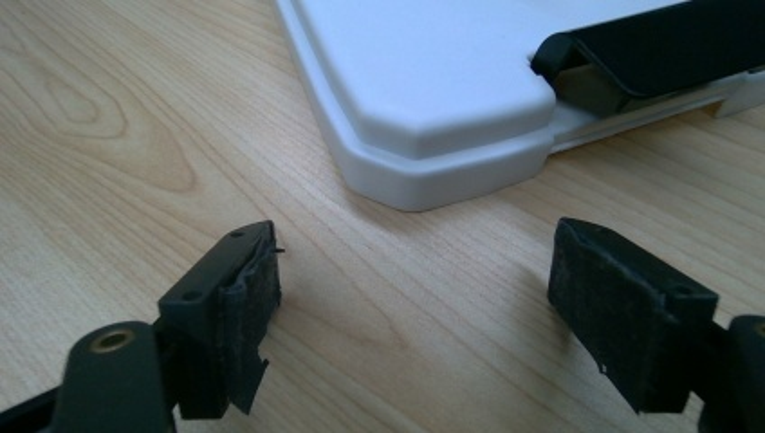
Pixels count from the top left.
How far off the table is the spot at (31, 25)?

Its height is 0.0 centimetres.

